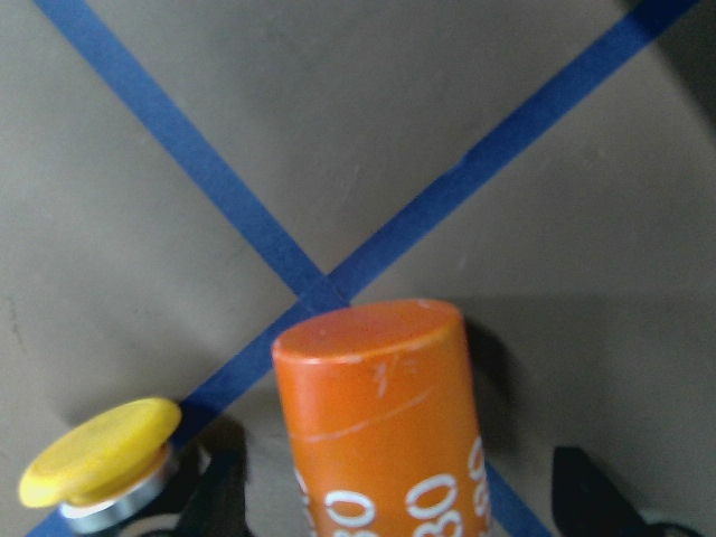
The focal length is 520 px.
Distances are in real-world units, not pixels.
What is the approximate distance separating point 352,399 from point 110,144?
0.096 metres

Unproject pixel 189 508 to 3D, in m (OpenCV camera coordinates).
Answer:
(-0.038, 0.053, 0.114)

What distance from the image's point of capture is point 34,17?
0.135m

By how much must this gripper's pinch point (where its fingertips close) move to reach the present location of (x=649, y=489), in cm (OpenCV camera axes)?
(7.8, 1.1, 0.1)

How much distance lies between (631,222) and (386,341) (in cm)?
8.7

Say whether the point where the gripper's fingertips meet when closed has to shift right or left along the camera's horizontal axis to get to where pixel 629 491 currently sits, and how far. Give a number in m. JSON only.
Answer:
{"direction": "right", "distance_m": 0.071}

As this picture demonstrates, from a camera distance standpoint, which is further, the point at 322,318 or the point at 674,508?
the point at 674,508

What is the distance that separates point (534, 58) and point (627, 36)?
26 millimetres

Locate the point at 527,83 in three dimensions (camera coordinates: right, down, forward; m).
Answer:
(0.045, -0.051, 0.143)

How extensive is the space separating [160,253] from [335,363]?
0.067 metres

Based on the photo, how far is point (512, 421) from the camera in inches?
6.15

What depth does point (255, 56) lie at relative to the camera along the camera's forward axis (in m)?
0.139

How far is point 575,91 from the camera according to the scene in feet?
0.469

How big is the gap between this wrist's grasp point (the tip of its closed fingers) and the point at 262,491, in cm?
4.3

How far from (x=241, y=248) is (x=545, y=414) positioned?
0.338 ft

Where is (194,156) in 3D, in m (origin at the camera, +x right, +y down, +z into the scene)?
(-0.046, -0.031, 0.142)

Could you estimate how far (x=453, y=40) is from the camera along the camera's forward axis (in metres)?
0.141

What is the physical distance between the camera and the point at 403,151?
0.144 metres

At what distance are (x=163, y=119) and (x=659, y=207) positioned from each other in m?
0.141

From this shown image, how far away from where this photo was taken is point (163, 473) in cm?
12.8

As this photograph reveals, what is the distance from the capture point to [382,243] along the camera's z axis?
0.147 meters

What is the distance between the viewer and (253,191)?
0.144m
